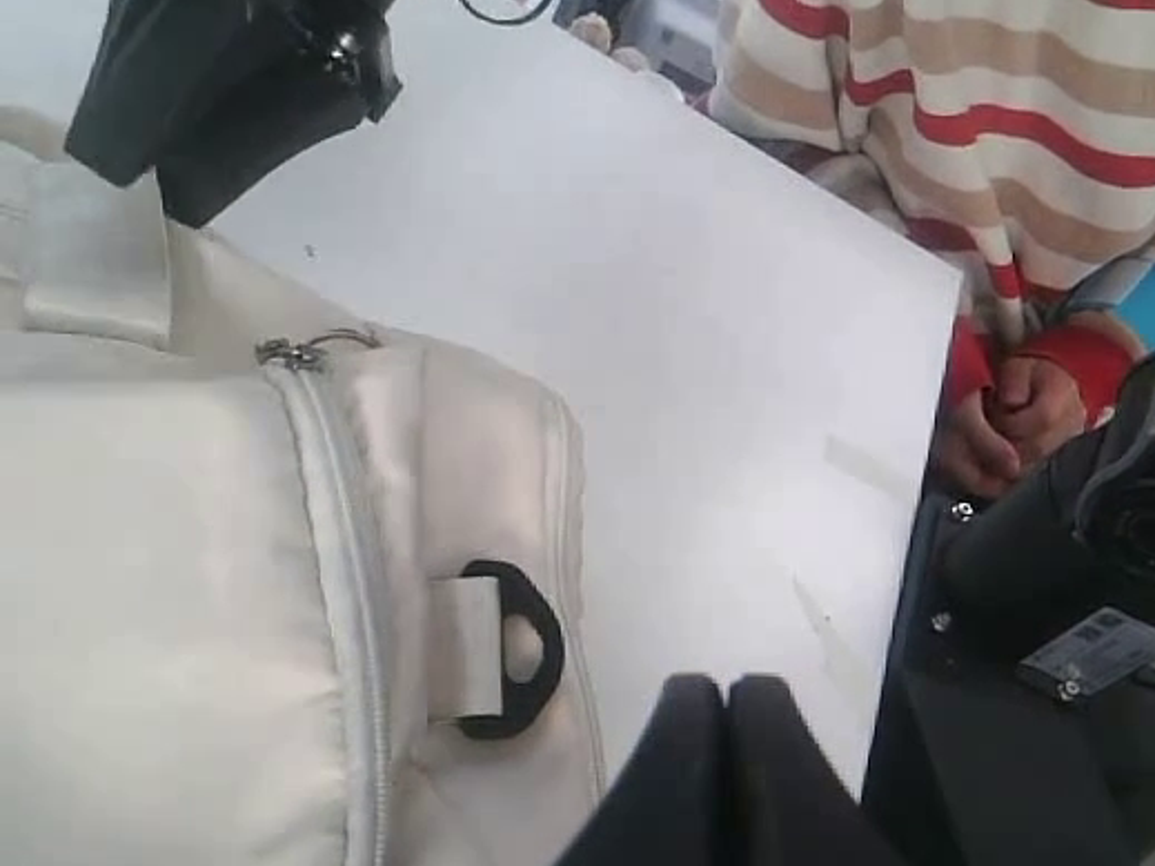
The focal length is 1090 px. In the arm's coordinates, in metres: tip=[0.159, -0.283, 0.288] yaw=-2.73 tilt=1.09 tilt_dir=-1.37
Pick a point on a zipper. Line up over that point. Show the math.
Zipper: pixel (359, 613)
Where the gripper would land: below the image
Error right in the image ≈ -0.037 m
Error up in the image ≈ 0.064 m
Image right, in the arm's axes = (cos(yaw), sin(yaw)) = (cos(-2.73), sin(-2.73)) = (-0.916, -0.400)
Image up, in the arm's axes = (-sin(yaw), cos(yaw)) = (0.400, -0.916)
Move = error right × image right + error up × image up = -0.037 × (-0.916, -0.400) + 0.064 × (0.400, -0.916) = (0.059, -0.044) m
Target = tip + move = (0.159, -0.283) + (0.059, -0.044) = (0.218, -0.327) m
Length of the move = √(0.059² + (-0.044)²) = 0.074 m
Lined up before the move (within 0.02 m)? 0.074 ≥ 0.02, so no
